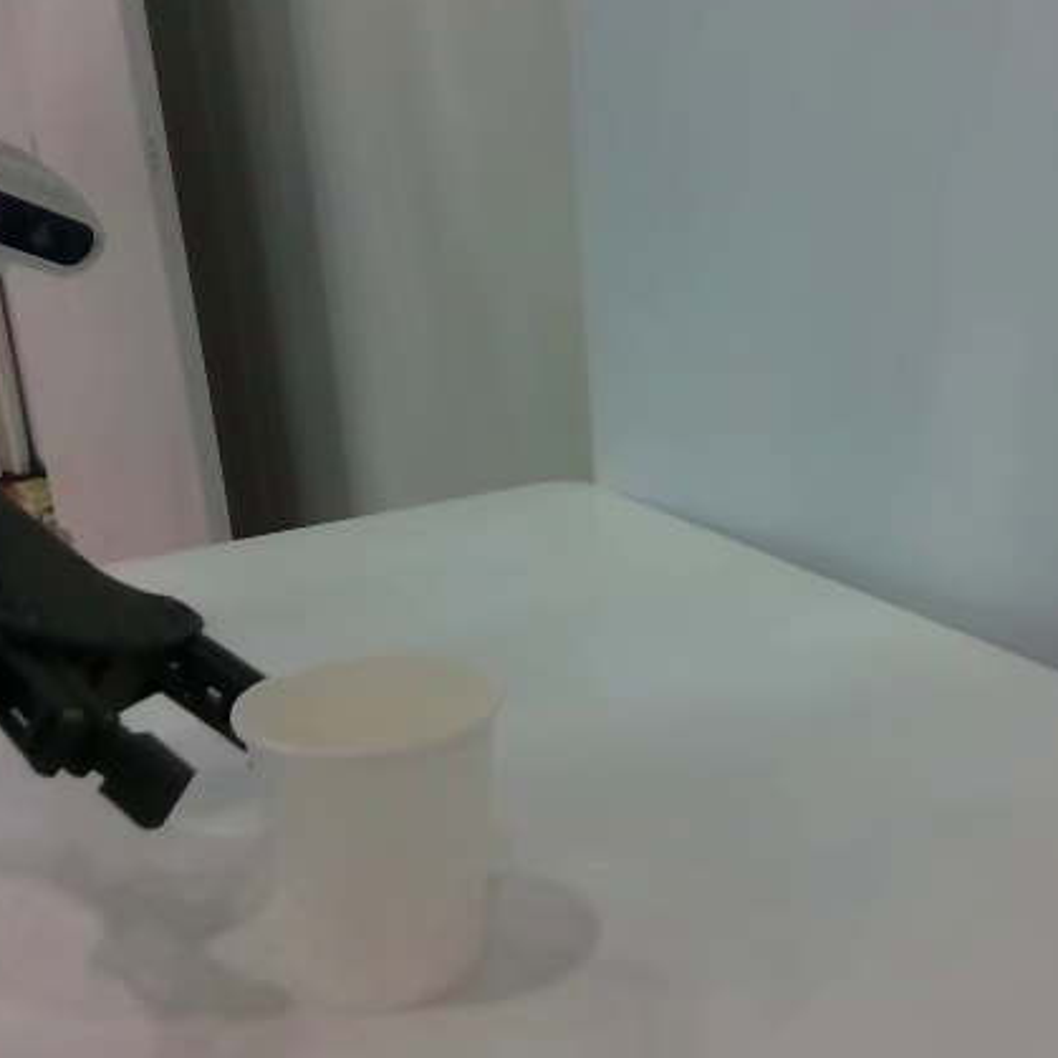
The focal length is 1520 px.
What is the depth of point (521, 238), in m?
1.245
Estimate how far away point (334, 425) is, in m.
1.652
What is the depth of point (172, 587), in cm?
81.8
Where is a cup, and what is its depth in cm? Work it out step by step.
Location: (369, 857)
Edges: (367, 660), (367, 1006)
Span in the image = 1006 − 660 = 346 px
Physical span ≈ 10.0 cm
Depth = focal length × physical span ÷ span in the image = 1520 × 10.0 ÷ 346 = 43.9 cm
